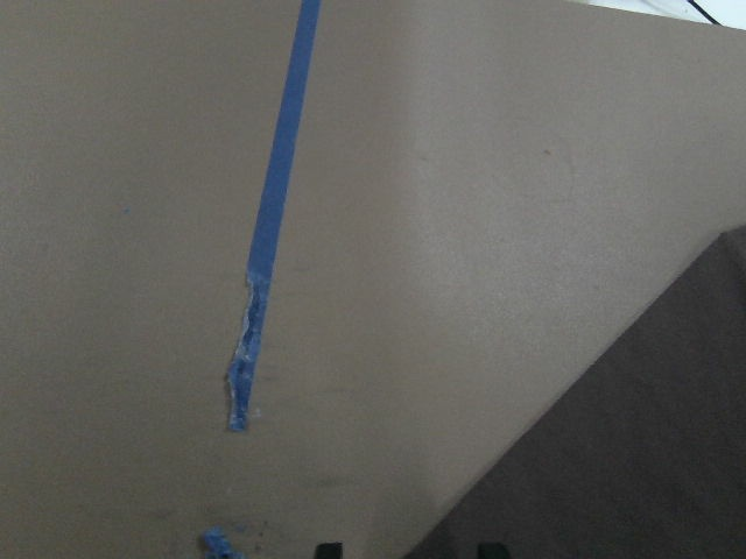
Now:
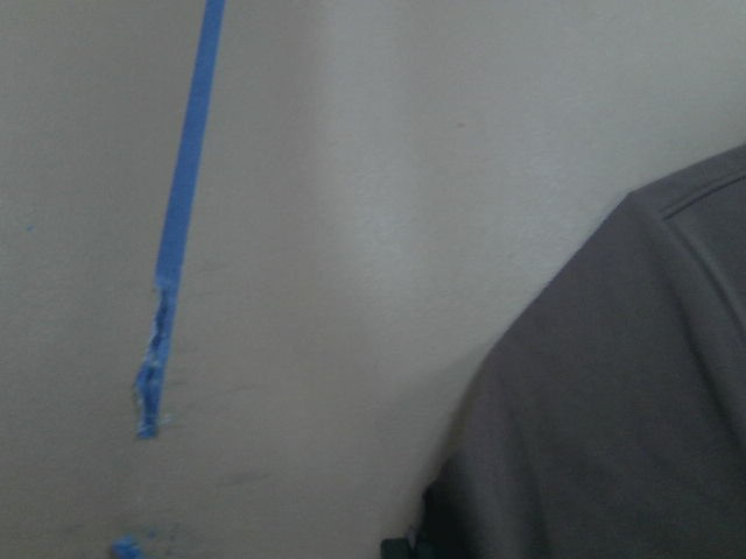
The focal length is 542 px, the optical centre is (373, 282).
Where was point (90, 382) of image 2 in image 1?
[183, 370]
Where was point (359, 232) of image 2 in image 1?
[447, 247]
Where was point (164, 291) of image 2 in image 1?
[257, 287]
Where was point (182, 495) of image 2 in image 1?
[270, 492]
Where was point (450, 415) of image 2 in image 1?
[532, 438]
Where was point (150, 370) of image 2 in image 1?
[242, 364]
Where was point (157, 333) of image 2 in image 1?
[249, 327]
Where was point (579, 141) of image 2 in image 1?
[662, 179]
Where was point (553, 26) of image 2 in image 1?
[637, 62]
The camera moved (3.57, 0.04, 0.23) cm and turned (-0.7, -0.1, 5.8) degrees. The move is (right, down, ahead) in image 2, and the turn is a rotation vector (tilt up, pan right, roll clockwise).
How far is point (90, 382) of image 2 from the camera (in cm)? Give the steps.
Match in image 1: (183, 370)
Lens distortion: small
Corrected for the turn = (183, 370) rotated by (0.7, 0.1, -5.8) degrees = (194, 382)
Parallax in x = 194 - 90 = 104 px
Pixels from centre = 194 - 373 = -179 px
Depth = (focal length × move right - pixels from centre × move ahead) / parallax = (542 × 3.57 - (-179) × 0.23) / 104 = (1934.94 - (-41.17)) / 104 = 1976.11 / 104 = 19.0 cm
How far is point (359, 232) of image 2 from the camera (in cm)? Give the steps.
Match in image 1: (447, 247)
Lens distortion: small
Corrected for the turn = (447, 247) rotated by (0.7, 0.1, -5.8) degrees = (444, 233)
Parallax in x = 444 - 359 = 85 px
Pixels from centre = 444 - 373 = 71 px
Depth = (focal length × move right - pixels from centre × move ahead) / parallax = (542 × 3.57 - 71 × 0.23) / 85 = (1934.94 - 16.33) / 85 = 1918.61 / 85 = 22.6 cm
